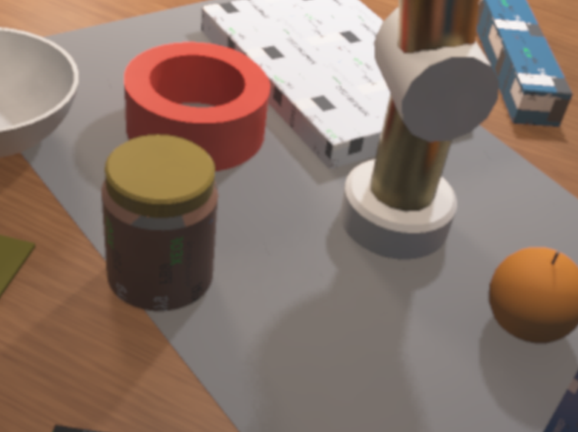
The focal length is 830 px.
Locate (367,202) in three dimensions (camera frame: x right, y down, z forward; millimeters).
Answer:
(57, -9, 599)

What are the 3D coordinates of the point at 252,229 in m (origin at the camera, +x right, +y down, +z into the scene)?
(-0.027, 0.010, 0.617)

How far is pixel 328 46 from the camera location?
0.774 meters

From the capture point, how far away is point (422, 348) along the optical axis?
547mm

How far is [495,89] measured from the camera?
522 millimetres

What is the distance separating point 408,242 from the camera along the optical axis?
59.3cm

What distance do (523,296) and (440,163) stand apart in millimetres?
112

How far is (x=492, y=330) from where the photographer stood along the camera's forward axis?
1.856ft

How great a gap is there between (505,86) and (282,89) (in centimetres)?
22.6

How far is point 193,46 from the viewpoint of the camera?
70.5 centimetres

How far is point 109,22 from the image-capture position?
2.668ft

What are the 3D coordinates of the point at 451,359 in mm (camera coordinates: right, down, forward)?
(108, 96, 542)

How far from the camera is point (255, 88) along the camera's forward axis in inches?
26.37

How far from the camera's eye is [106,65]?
75.7 cm

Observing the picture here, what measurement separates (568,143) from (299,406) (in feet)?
1.304
